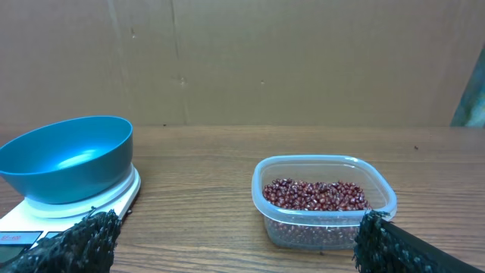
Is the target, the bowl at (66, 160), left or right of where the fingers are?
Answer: left
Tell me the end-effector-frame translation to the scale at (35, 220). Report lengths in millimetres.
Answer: left: 267 millimetres, down: 161 millimetres and forward: 168 millimetres
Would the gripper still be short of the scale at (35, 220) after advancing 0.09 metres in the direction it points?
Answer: yes
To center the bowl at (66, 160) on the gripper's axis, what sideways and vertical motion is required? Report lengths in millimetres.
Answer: left: 289 millimetres and down: 134 millimetres
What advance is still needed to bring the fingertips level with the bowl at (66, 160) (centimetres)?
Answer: 27.5 centimetres
